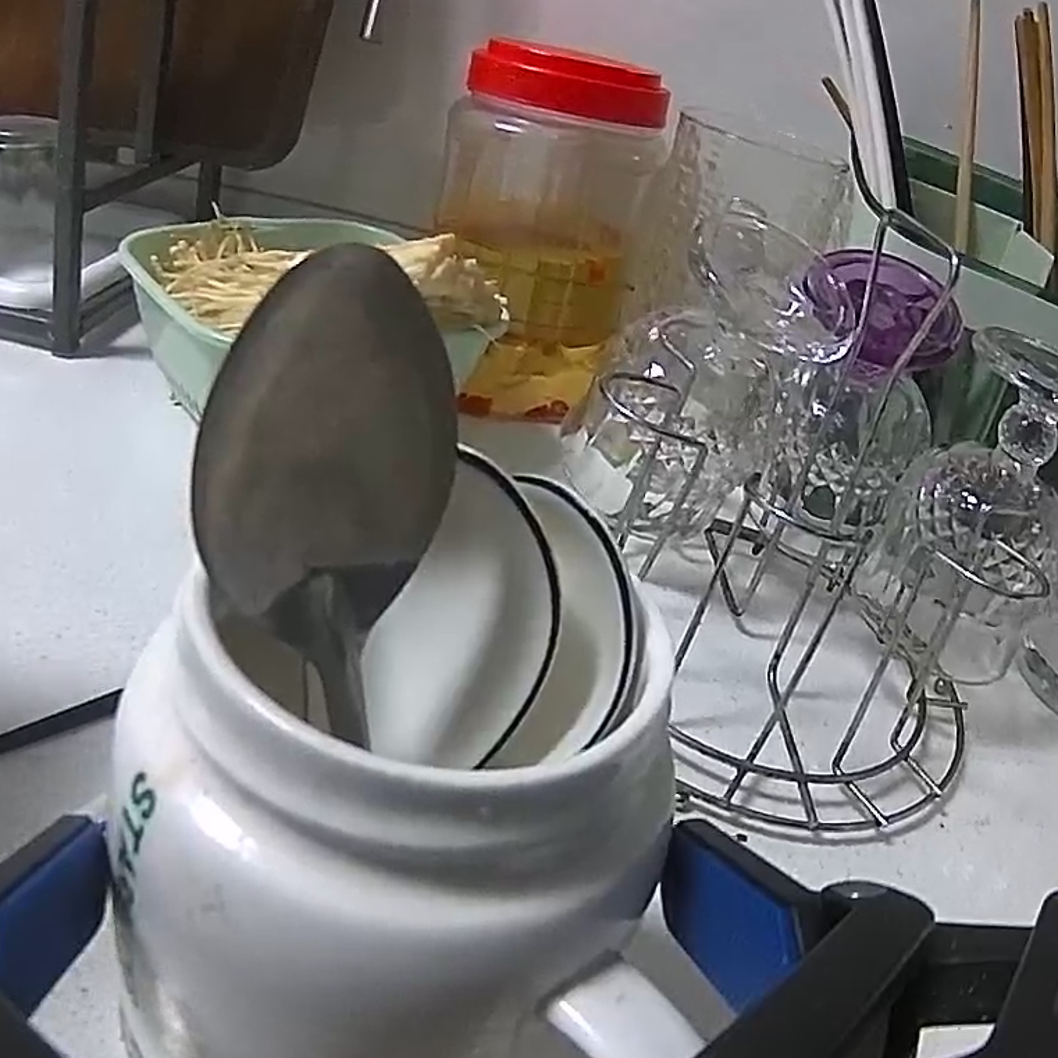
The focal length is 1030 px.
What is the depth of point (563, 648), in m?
0.125
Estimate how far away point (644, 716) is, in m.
0.111
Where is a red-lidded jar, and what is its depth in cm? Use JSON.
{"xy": [552, 135], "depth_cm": 40.0}
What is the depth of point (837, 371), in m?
0.297
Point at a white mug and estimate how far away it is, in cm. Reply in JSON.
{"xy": [344, 932], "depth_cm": 10.3}
